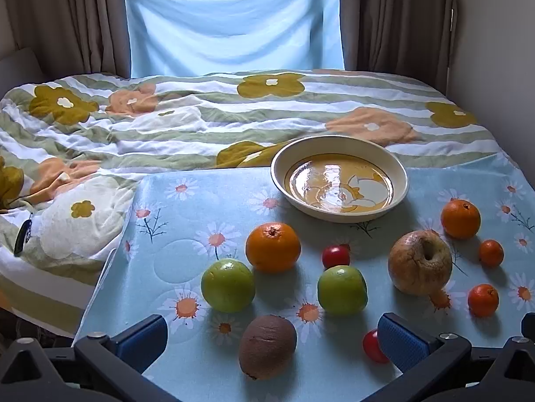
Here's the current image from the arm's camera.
The scene depth at the brown kiwi @ x=268, y=341 is 28.5 cm.
The scene depth at the light blue daisy cloth @ x=185, y=220 is 45.0 cm.
The scene depth at the flowered quilt @ x=65, y=150 is 96.5 cm.
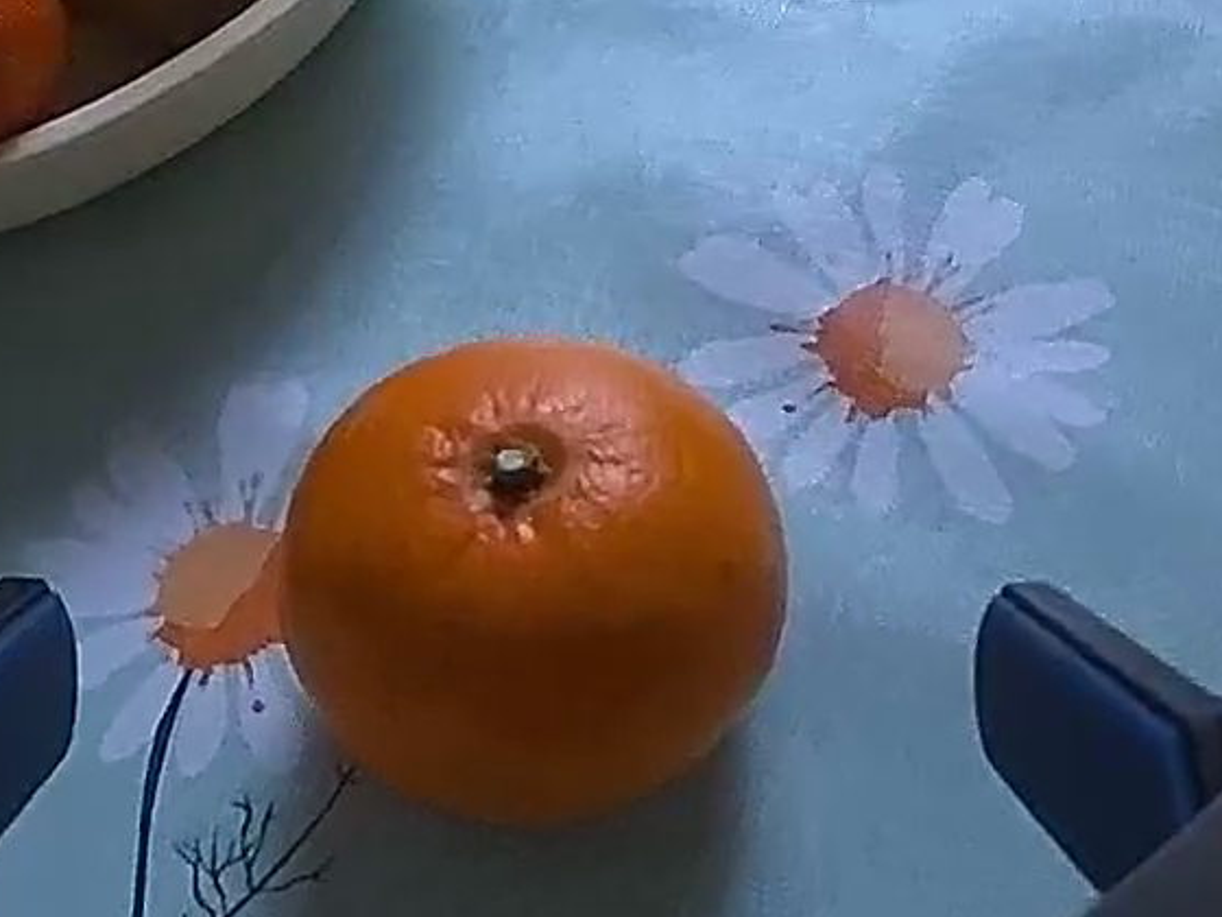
The scene depth at the bowl @ x=121, y=132 is 22.7 cm.
The scene depth at the large orange @ x=533, y=546 is 16.6 cm.
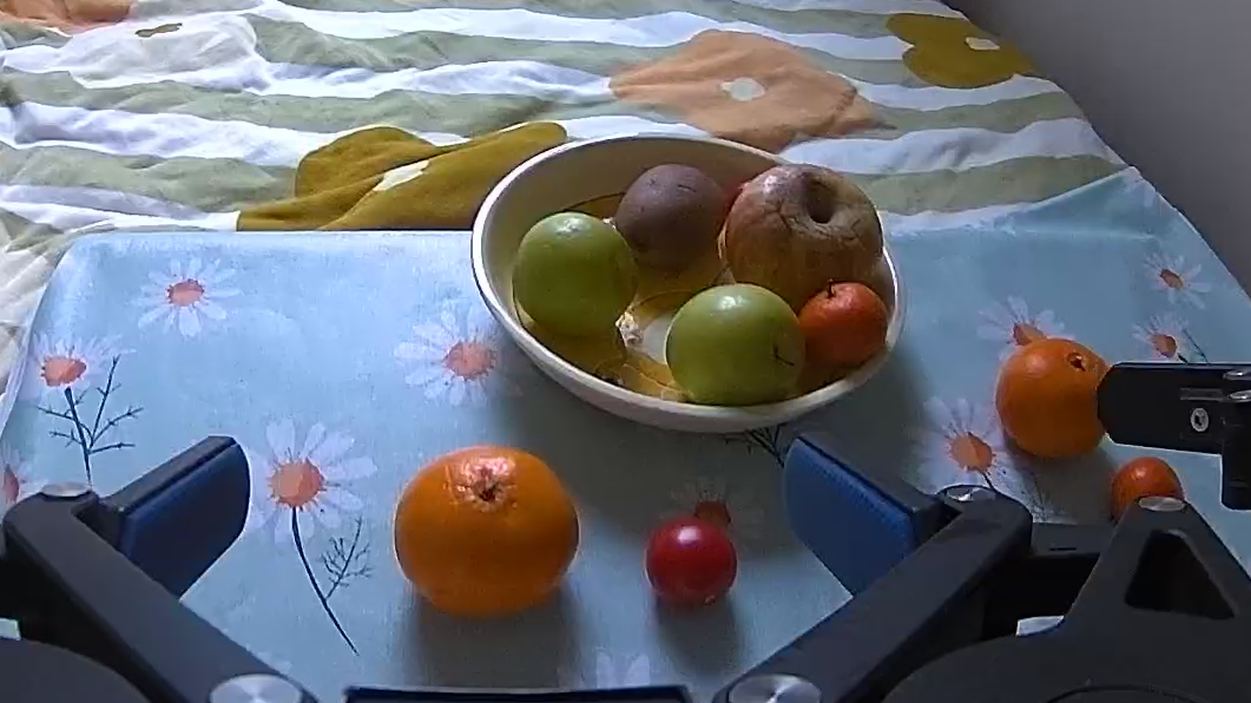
The scene depth at the large orange @ x=486, y=532 is 26.9 cm.
The scene depth at the red tomato @ x=690, y=553 is 28.6 cm.
